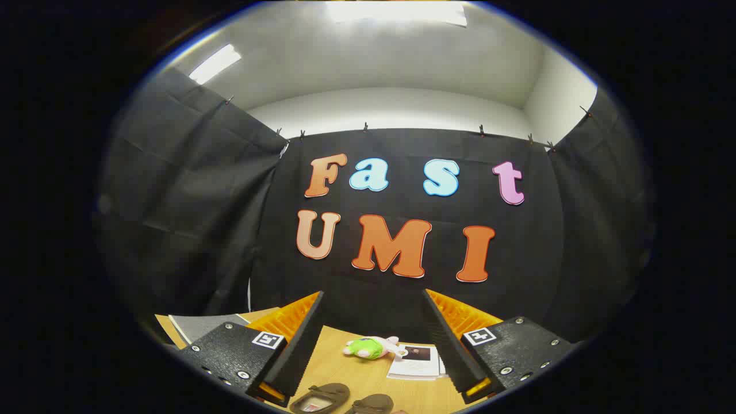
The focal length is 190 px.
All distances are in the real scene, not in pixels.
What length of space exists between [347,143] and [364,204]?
0.557 m

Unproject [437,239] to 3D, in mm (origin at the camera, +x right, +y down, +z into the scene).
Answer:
(293, 130, 822)

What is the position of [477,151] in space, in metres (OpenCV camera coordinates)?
(0.588, -0.412, 0.899)

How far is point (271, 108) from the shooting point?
6.417ft

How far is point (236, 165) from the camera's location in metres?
0.975

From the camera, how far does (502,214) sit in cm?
76.0

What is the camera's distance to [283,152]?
53.83 inches

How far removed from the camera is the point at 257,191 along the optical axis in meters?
1.155

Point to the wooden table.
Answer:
(368, 374)

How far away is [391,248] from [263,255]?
0.860m

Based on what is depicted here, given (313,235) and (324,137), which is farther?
(324,137)

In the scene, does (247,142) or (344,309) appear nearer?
(344,309)

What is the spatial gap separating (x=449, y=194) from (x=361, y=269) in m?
0.604

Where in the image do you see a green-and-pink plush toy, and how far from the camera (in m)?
(372,347), 0.452 m

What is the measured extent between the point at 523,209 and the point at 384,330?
3.159ft

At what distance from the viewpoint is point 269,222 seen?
3.804 feet

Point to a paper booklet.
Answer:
(418, 362)

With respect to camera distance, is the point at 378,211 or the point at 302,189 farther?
the point at 302,189

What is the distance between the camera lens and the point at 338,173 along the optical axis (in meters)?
1.121

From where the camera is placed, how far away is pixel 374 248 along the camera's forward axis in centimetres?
89.1
